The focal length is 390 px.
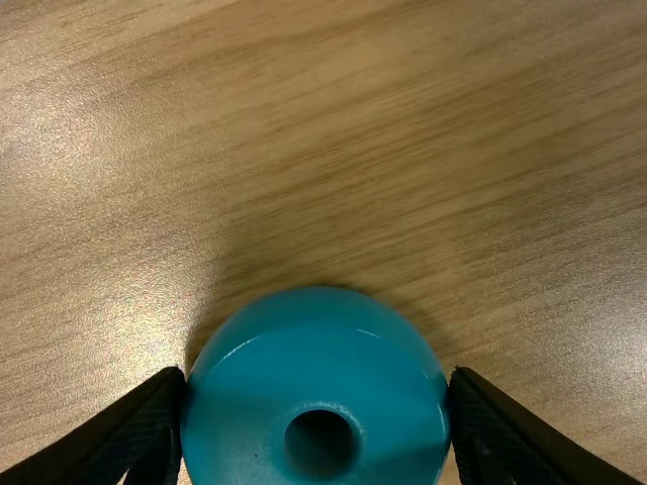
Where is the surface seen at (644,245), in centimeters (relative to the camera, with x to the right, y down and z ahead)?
(8.4, 0.0, 9.9)

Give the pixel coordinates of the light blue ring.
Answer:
[318,369]

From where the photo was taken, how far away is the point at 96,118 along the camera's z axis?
0.296ft

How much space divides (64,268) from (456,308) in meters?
0.099

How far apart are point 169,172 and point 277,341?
4.8 cm

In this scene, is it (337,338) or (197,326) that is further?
(197,326)

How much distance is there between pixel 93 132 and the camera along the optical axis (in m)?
0.091

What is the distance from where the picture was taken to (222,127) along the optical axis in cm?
9.1

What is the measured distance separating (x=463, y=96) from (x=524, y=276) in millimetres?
47

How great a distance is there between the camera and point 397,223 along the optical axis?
0.316ft

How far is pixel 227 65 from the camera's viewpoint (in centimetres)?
8.9

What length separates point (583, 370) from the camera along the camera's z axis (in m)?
0.105

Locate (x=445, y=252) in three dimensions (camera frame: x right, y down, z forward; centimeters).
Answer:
(3.2, 0.2, 9.8)

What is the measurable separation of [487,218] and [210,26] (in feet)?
0.260

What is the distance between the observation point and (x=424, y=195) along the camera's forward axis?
95 mm

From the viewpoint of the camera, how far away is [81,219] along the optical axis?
0.094m
